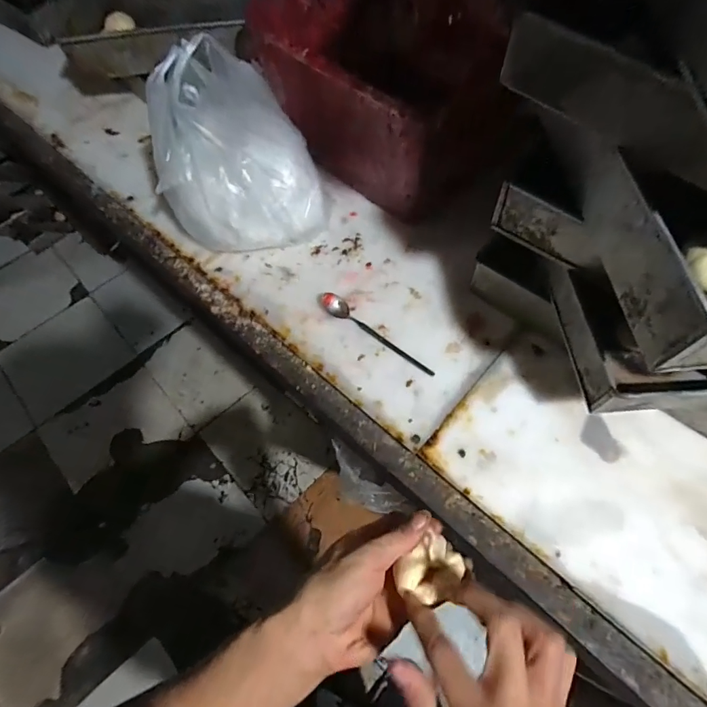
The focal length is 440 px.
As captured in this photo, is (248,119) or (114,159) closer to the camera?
(248,119)

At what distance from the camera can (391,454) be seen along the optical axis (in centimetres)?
53.0

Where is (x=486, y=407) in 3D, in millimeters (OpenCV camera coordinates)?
(161, 66, 534)

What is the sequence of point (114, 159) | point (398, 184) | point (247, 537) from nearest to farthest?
point (398, 184) → point (114, 159) → point (247, 537)

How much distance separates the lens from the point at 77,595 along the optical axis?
1204 millimetres

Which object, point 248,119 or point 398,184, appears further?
point 398,184

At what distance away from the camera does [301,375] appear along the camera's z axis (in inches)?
22.79

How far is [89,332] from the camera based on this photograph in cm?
181.9

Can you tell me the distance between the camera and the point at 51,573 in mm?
1222

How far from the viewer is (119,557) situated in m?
1.252

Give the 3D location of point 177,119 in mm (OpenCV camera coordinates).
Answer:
(-199, -264, 495)

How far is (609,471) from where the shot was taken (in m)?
0.493

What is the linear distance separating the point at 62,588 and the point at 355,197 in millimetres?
1311

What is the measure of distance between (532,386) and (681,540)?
0.697ft

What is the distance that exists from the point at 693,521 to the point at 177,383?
142.7 centimetres

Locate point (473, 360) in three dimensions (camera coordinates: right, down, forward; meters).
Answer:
(0.154, 0.009, 0.561)

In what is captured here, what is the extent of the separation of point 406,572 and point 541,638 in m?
0.094

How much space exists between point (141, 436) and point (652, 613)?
1388 millimetres

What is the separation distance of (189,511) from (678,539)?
1.228 meters

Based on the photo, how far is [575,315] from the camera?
0.459 meters

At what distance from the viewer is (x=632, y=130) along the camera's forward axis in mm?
320

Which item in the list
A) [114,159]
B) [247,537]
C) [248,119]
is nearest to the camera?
[248,119]

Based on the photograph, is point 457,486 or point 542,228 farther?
point 457,486
